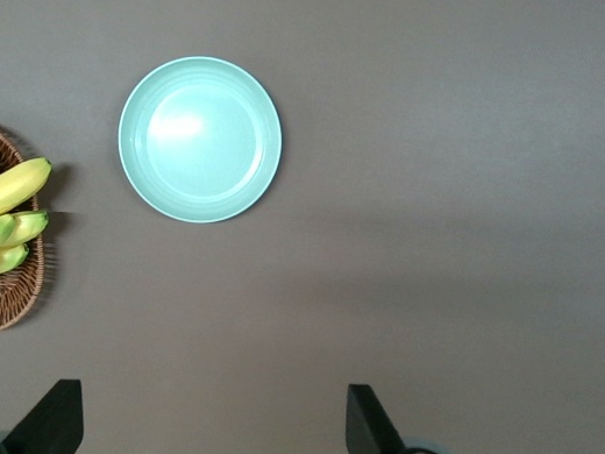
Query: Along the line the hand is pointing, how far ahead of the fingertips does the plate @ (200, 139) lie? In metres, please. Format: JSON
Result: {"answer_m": 0.417}
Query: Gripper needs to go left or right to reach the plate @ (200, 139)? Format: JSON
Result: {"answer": "left"}
